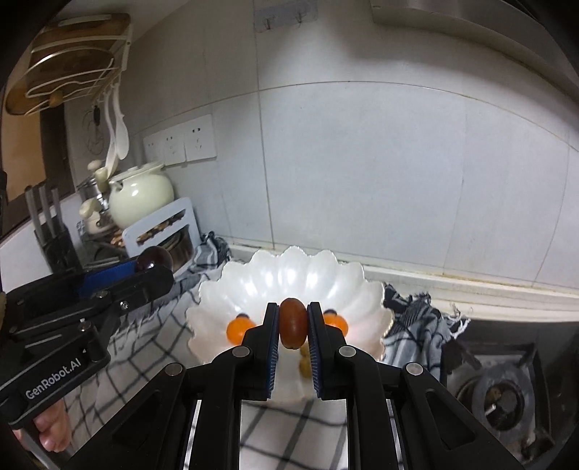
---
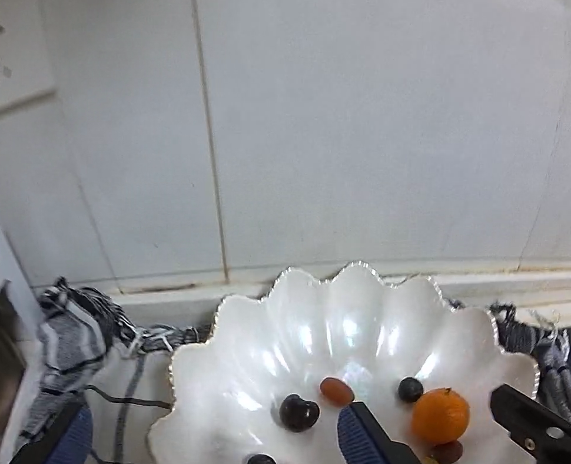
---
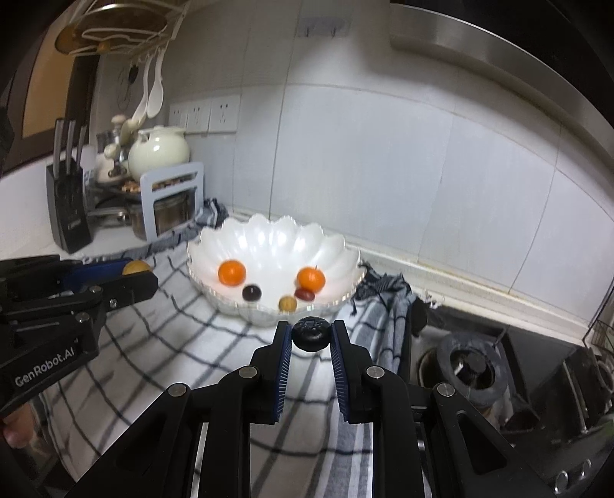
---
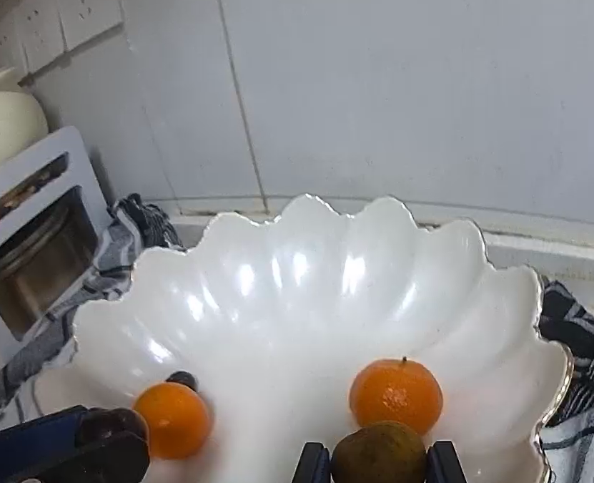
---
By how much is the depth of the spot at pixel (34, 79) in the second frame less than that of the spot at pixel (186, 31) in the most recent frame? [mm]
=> 120 mm
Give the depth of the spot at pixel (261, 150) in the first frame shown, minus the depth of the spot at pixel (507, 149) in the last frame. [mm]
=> 105 mm
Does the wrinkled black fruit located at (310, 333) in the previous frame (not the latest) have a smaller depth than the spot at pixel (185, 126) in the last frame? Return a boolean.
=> true
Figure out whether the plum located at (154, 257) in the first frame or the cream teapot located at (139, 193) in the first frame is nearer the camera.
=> the plum
